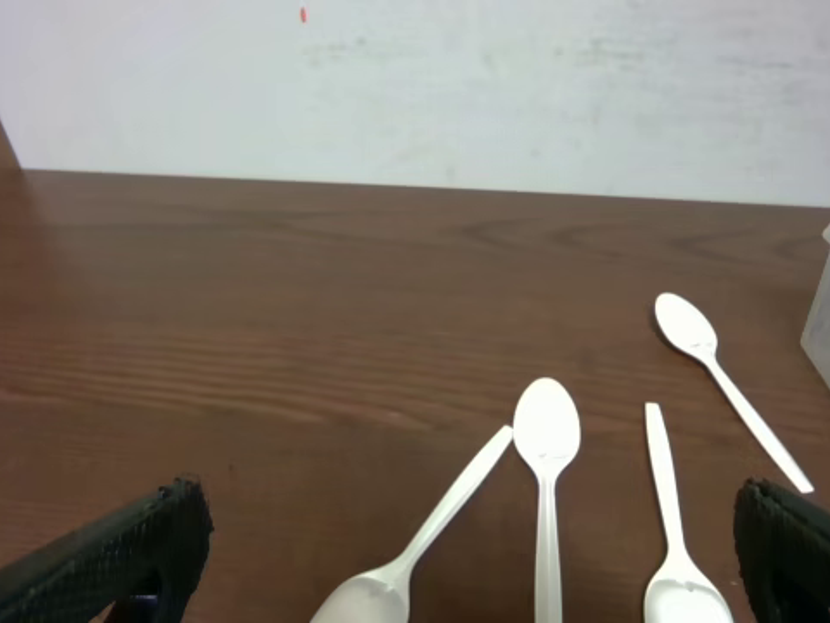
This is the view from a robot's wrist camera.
In the tool frame, the up-or-down offset from the tool line to the white spoon located at column 682, row 597 is 14.0 cm down.
With respect to the gripper tips, the lateral displacement of the white spoon located at column 682, row 597 is 9.2 cm to the right.
The axial distance from the jaws to the white spoon located at column 682, row 597 is 8.8 cm.
